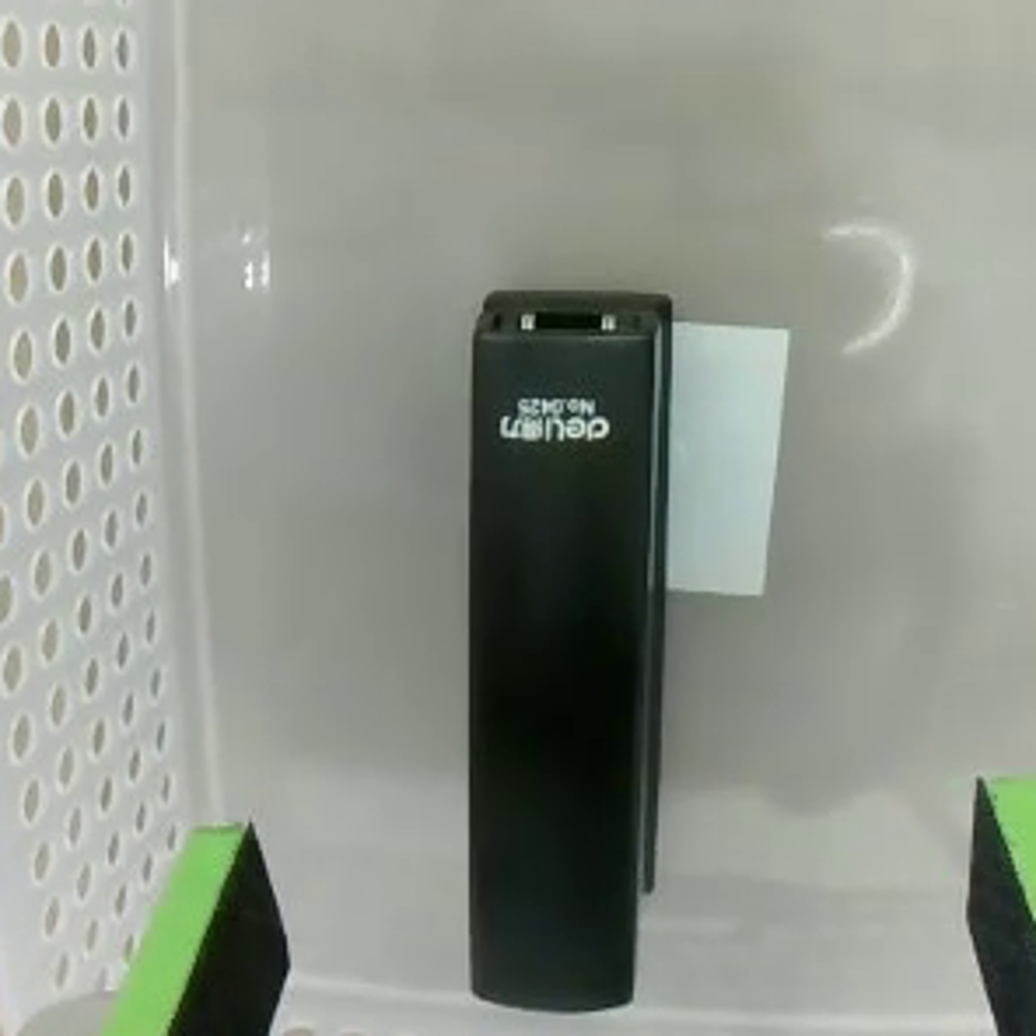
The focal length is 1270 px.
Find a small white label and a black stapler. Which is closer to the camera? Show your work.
Small white label: at (722, 460), depth ≈ 22.7 cm
Black stapler: at (568, 649), depth ≈ 19.2 cm
Depths: 19.2 < 22.7
Closer to the camera: black stapler
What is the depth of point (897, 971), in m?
0.253
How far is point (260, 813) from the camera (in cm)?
26.1
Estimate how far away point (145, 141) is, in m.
0.215
